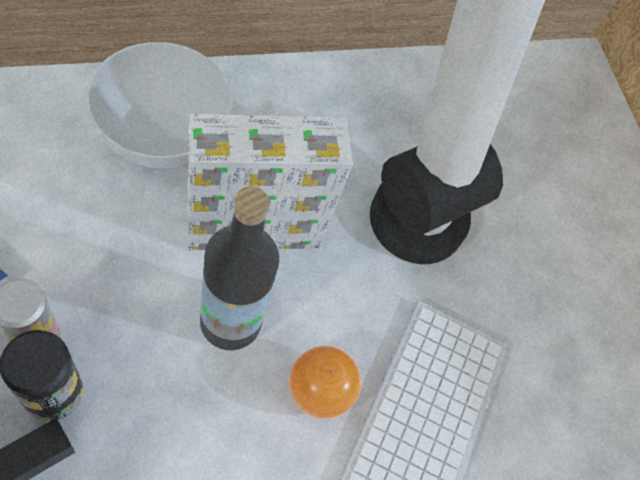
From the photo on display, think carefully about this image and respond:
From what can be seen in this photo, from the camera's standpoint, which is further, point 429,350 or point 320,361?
point 429,350

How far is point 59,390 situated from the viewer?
2.399ft

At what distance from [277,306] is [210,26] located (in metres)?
1.251

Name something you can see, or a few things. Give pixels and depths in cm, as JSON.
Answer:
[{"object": "bottle", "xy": [238, 274], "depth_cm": 70.2}, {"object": "box", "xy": [272, 163], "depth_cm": 76.3}]

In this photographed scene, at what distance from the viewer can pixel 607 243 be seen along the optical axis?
3.432 ft

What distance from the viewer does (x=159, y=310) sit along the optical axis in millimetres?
888

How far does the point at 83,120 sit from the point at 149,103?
0.300 ft

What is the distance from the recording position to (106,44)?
6.129 feet

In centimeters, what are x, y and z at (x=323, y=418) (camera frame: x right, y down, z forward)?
(0.4, 20.3, 82.9)

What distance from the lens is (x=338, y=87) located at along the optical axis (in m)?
1.090

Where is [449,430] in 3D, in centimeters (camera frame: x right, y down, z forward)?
(15.5, 22.7, 86.8)

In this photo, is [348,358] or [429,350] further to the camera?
[429,350]

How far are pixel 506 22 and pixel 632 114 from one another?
596mm

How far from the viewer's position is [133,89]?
99.8 cm

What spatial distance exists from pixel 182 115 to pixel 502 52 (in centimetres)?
48.4

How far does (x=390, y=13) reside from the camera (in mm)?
2087

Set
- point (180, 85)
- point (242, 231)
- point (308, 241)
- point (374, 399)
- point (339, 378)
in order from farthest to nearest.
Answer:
point (180, 85) → point (308, 241) → point (374, 399) → point (339, 378) → point (242, 231)

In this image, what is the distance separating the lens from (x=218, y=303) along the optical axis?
75.8 cm
